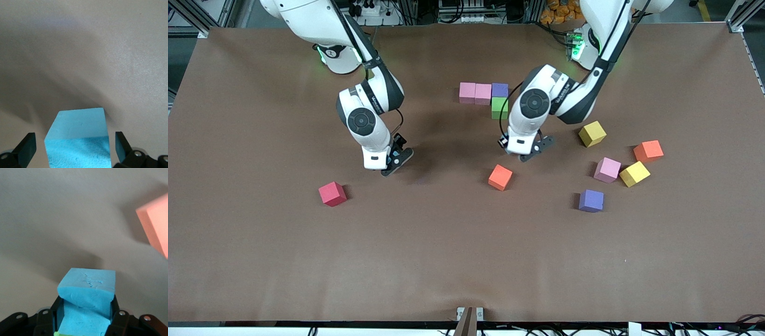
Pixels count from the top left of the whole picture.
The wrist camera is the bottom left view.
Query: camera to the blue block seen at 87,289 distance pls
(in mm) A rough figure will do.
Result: Roughly 133 millimeters.
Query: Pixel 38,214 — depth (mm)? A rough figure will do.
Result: Roughly 220 millimeters.
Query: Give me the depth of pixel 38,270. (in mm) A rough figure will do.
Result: Roughly 251 millimeters.
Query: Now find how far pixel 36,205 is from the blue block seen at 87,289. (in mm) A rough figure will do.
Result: Roughly 156 millimeters.
